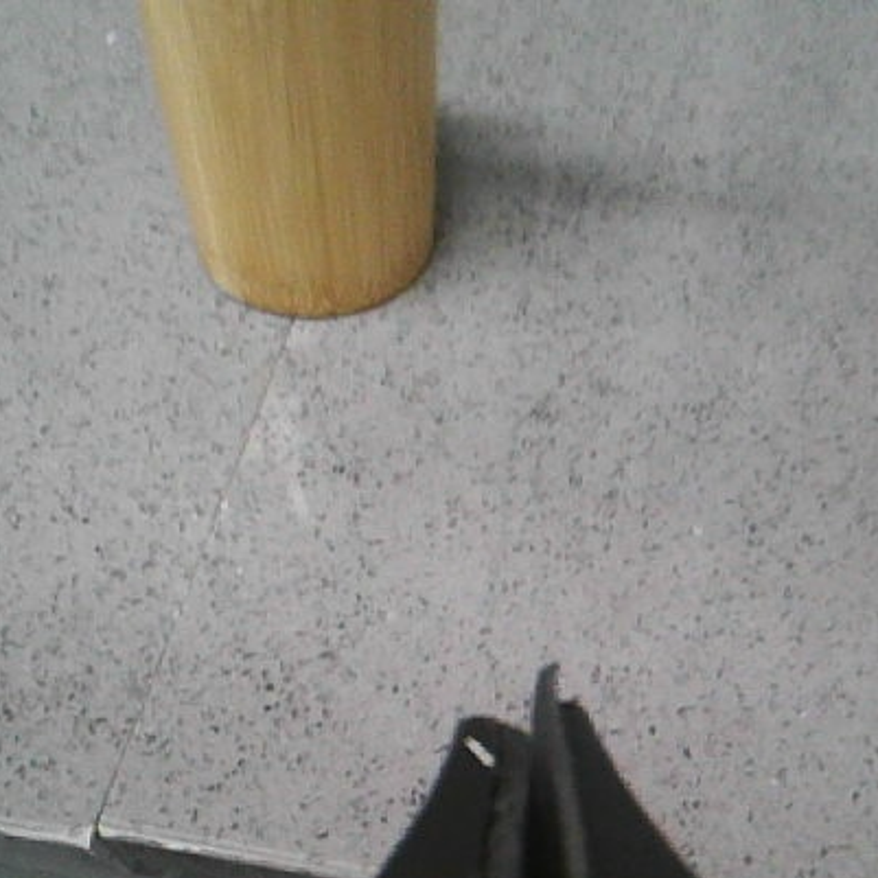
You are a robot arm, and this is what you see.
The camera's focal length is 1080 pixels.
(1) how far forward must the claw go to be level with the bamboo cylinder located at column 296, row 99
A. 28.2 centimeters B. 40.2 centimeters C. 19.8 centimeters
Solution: C.
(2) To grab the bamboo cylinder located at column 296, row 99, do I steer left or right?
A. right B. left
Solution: B.
